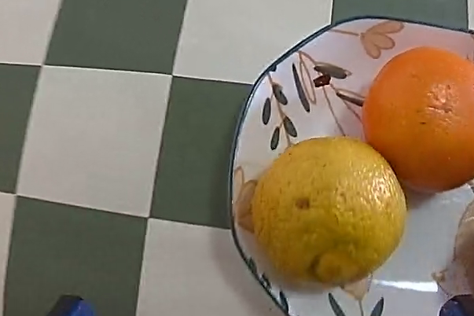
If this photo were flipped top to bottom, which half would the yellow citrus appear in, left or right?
right
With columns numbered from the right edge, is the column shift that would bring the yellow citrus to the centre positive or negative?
positive
